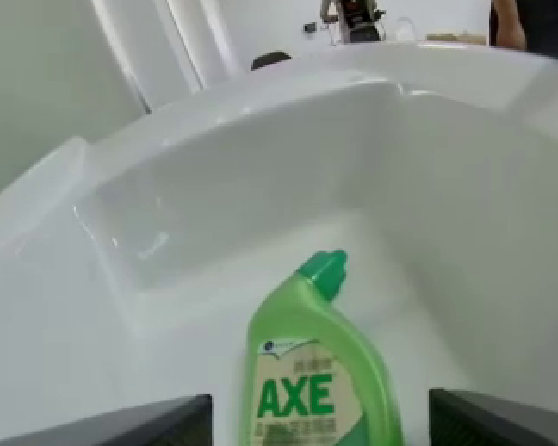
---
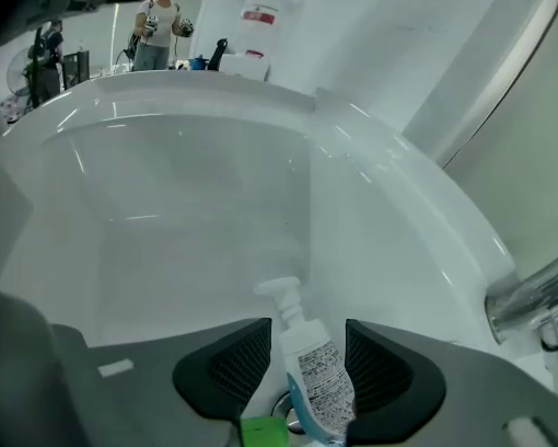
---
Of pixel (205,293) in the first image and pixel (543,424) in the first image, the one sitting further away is pixel (205,293) in the first image.
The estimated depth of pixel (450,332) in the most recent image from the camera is 9 cm.
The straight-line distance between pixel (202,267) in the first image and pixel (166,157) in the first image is 10 cm.
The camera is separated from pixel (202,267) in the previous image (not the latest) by 25 cm.
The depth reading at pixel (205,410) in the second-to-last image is 7 cm.
